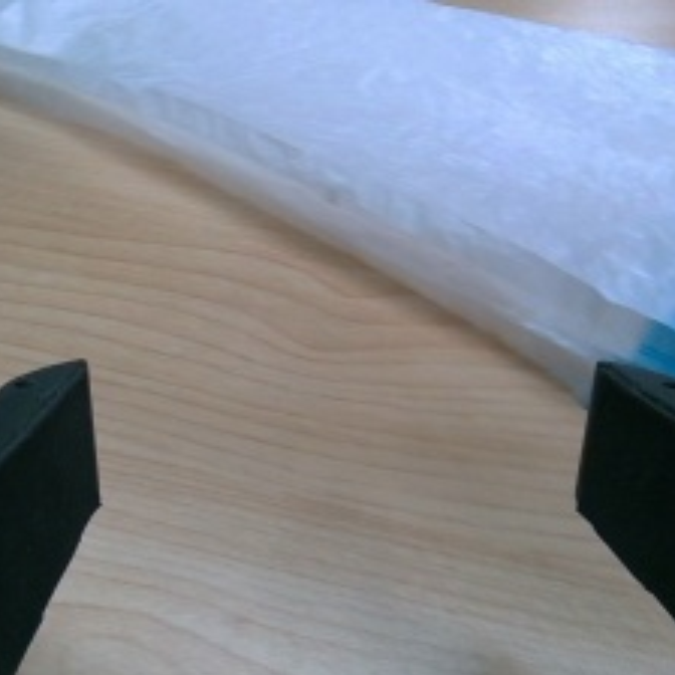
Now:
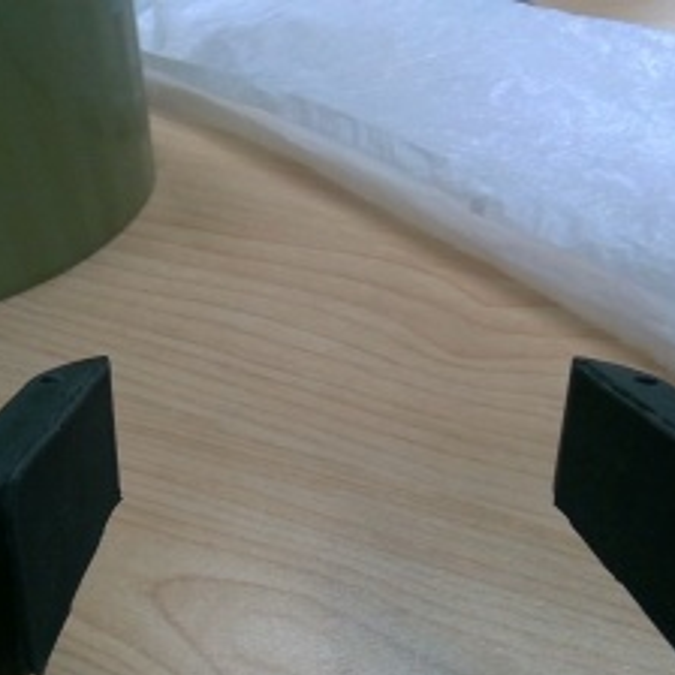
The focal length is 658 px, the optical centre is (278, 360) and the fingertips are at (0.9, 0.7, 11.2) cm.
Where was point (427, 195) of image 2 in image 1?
[284, 187]
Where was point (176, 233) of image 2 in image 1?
[32, 236]
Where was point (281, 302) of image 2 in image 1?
[137, 303]
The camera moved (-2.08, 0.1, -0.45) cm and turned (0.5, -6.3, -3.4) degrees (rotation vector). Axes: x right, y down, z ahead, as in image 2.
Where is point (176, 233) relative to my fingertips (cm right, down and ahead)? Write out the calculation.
In image 1: (32, 236)
Lens distortion: small
With the camera's turn undone = (32, 236) rotated by (-0.5, 6.3, 3.4) degrees = (119, 234)
Disparity in x = 119 - 176 = -57 px
Pixels from centre = 119 - 278 = -159 px
Depth = (focal length * move right - pixels from centre * move ahead) / disparity = (658 * (-2.08) - (-159) * (-0.45)) / (-57) = (-1368.64 - 71.55) / (-57) = -1440.19 / (-57) = 25.3 cm
Right of the camera = (x - centre x) * depth / focal length = (176 - 278) * 25.3 / 658 = -3.9 cm
Down from the camera = (y - centre y) * depth / focal length = (233 - 360) * 25.3 / 658 = -4.9 cm
From the fingertips = (right, down, depth) - fingertips = (-3.9, -4.9, 25.3) - (0.9, 0.7, 11.2) = (-4.8, -5.6, 14.1) cm
If I closed now, would that point be between the fingertips? no
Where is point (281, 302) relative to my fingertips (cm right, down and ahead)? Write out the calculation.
In image 1: (137, 303)
Lens distortion: small
With the camera's turn undone = (137, 303) rotated by (-0.5, 6.3, 3.4) degrees = (215, 304)
Disparity in x = 215 - 281 = -66 px
Pixels from centre = 215 - 278 = -63 px
Depth = (focal length * move right - pixels from centre * move ahead) / disparity = (658 * (-2.08) - (-63) * (-0.45)) / (-66) = (-1368.64 - 28.35) / (-66) = -1396.99 / (-66) = 21.2 cm
Right of the camera = (x - centre x) * depth / focal length = (281 - 278) * 21.2 / 658 = 0.1 cm
Down from the camera = (y - centre y) * depth / focal length = (302 - 360) * 21.2 / 658 = -1.9 cm
From the fingertips = (right, down, depth) - fingertips = (0.1, -1.9, 21.2) - (0.9, 0.7, 11.2) = (-0.8, -2.6, 10.0) cm
If I closed now, would that point be between the fingertips? no
